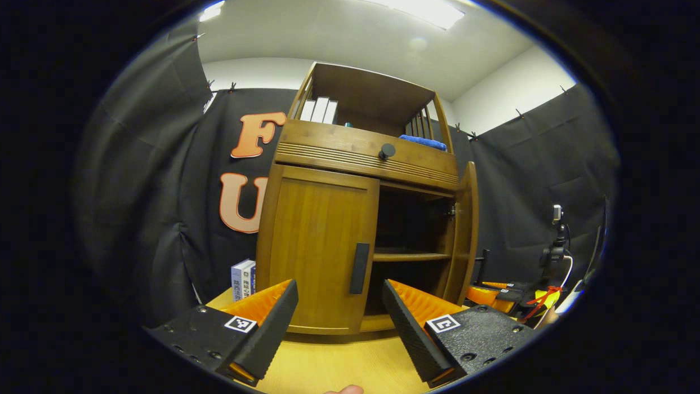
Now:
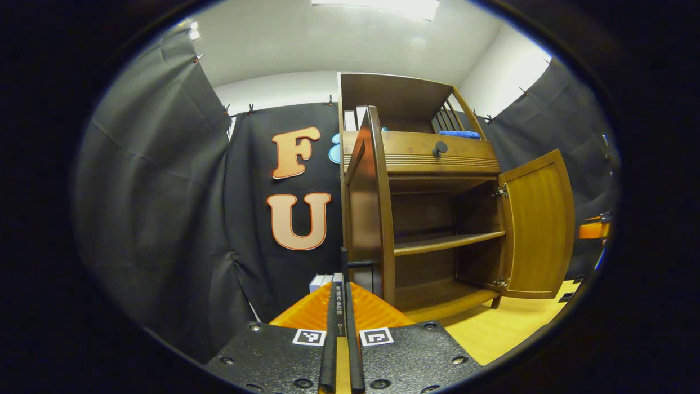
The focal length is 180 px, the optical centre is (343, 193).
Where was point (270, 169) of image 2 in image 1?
[230, 147]
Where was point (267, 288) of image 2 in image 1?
[210, 266]
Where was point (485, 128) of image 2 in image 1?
[461, 143]
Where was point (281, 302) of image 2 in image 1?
[221, 283]
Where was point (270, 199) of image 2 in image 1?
[223, 177]
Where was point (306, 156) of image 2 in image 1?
[266, 140]
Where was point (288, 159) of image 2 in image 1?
[249, 140]
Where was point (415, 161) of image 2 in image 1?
[355, 160]
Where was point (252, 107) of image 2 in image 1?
[233, 85]
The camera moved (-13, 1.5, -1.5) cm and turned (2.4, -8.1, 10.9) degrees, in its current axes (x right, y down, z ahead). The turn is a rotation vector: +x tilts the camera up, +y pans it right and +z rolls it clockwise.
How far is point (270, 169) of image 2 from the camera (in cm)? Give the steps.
Same point in image 1: (230, 147)
Lens distortion: too large to triangulate
Depth ≈ 89.8 cm
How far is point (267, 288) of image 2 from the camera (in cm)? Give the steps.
Same point in image 1: (210, 266)
Lens distortion: too large to triangulate
Depth ≈ 83.8 cm
